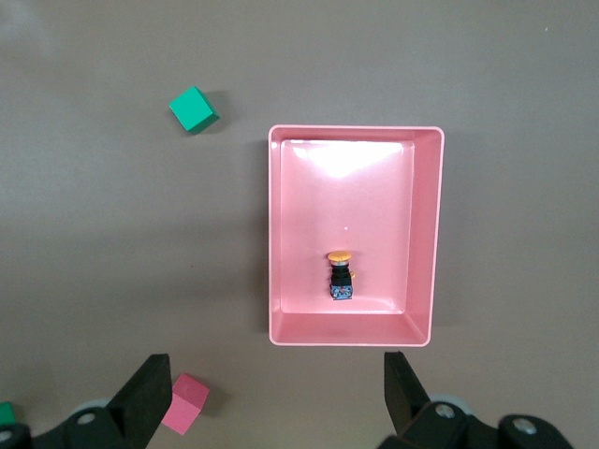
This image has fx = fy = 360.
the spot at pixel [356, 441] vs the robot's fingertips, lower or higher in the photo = lower
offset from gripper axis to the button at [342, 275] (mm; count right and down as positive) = 81, 71
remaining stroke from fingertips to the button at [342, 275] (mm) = 424
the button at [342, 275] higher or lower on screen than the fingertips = higher
